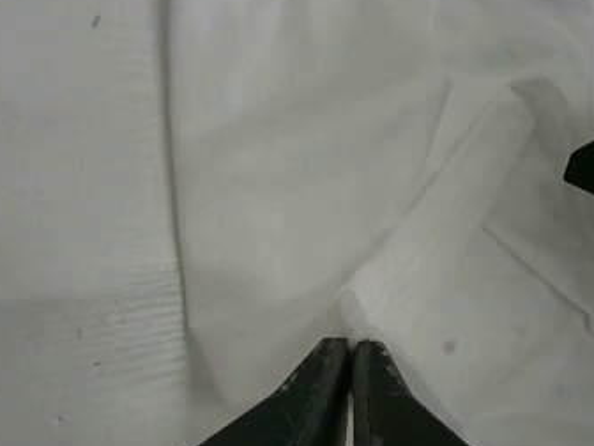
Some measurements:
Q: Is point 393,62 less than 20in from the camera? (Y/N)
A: Y
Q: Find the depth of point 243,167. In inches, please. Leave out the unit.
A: 9.5
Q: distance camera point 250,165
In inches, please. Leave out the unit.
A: 9.6
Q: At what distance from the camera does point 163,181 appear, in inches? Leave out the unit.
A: 9.2
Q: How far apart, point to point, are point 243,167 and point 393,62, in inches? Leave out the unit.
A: 3.2
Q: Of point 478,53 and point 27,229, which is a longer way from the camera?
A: point 478,53
